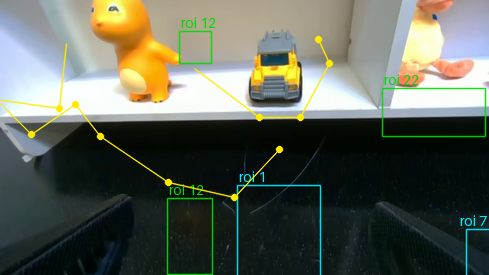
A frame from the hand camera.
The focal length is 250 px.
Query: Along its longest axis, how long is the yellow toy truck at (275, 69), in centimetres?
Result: about 8.1 centimetres
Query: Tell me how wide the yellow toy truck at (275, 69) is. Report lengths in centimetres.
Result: about 5.4 centimetres
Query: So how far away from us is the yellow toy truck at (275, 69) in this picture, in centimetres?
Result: about 28.7 centimetres
